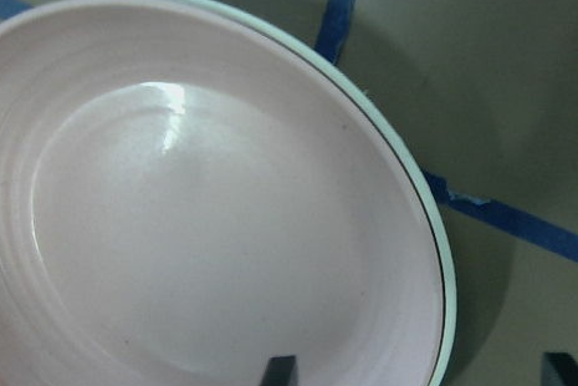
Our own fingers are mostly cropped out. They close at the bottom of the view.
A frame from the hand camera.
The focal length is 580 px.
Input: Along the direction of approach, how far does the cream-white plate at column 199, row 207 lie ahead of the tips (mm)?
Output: 74
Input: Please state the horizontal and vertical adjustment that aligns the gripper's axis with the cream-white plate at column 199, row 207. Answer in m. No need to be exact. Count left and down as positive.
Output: 0.08, -0.04
